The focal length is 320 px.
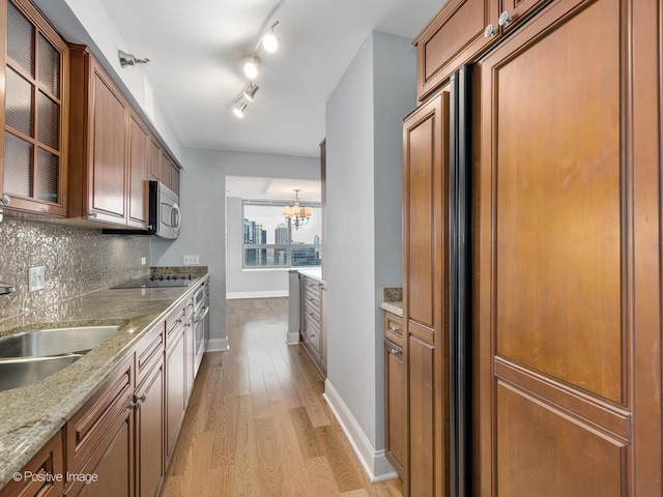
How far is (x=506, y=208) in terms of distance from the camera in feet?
2.98

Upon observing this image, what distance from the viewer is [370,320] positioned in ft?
6.00

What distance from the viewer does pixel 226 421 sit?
2.32 m

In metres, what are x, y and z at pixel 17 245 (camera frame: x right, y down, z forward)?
(-1.48, -0.01, 1.50)

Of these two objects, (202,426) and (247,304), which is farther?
(247,304)

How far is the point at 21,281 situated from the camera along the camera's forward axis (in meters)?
1.51

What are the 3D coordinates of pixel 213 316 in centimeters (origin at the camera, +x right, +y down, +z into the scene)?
(-144, 83, 389)

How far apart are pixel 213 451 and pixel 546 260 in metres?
2.13

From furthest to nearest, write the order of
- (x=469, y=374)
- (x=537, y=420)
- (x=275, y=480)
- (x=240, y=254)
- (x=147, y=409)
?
(x=240, y=254) > (x=275, y=480) > (x=147, y=409) > (x=469, y=374) > (x=537, y=420)

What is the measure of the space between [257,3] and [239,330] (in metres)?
4.19

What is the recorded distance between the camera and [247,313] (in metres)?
6.03

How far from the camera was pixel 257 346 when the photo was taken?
13.3 ft

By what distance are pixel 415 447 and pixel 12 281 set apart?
194 cm

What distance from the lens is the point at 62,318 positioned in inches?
57.9

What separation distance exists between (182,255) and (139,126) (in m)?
1.77

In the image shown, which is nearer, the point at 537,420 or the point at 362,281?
the point at 537,420

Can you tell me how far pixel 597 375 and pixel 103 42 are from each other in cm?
228

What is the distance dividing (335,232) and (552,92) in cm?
181

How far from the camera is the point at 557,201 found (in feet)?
2.51

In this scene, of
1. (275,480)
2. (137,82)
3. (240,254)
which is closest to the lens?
(275,480)

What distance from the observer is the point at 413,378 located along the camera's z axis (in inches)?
53.4

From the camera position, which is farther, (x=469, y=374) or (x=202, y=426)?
(x=202, y=426)

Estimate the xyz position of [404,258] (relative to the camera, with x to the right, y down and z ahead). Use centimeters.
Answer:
(33, 4, 143)
